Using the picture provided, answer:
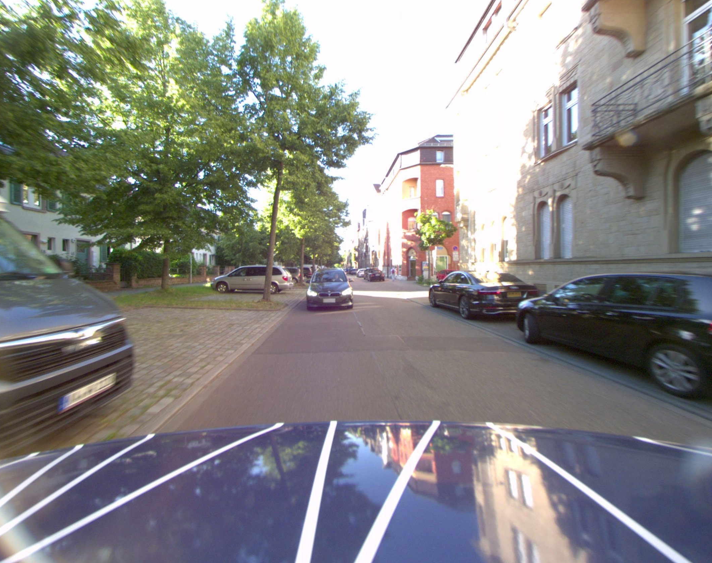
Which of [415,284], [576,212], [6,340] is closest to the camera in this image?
[6,340]

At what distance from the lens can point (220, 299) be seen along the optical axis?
1526 cm

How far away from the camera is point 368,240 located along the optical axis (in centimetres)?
7249

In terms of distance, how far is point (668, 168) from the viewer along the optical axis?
7217mm

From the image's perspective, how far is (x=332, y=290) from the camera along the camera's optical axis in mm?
11720

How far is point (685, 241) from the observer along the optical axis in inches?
283

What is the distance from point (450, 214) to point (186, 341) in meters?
32.8

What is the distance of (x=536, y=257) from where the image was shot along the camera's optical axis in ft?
38.7

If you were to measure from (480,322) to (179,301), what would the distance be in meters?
12.5

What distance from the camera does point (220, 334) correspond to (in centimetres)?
758

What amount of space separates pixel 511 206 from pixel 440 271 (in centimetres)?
1826

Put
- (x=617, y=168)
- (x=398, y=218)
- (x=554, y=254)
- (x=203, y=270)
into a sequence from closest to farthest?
(x=617, y=168) → (x=554, y=254) → (x=203, y=270) → (x=398, y=218)

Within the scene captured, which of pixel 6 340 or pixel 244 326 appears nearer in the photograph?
pixel 6 340

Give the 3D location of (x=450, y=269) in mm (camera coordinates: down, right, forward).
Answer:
(-1391, 10453, 34809)

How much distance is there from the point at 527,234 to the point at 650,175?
476 cm

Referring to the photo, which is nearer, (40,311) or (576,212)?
(40,311)

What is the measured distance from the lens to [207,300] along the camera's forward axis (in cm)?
1467

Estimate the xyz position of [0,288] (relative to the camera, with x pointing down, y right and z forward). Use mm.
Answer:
(66, -3197, 2502)

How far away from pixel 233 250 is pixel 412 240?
19.5 meters

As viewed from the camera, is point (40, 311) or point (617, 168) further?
point (617, 168)

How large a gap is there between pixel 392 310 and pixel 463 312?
3.37 m

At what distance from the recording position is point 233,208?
15.4m

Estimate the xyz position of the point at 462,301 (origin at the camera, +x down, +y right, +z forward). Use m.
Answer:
(0.60, 3.24, 9.68)
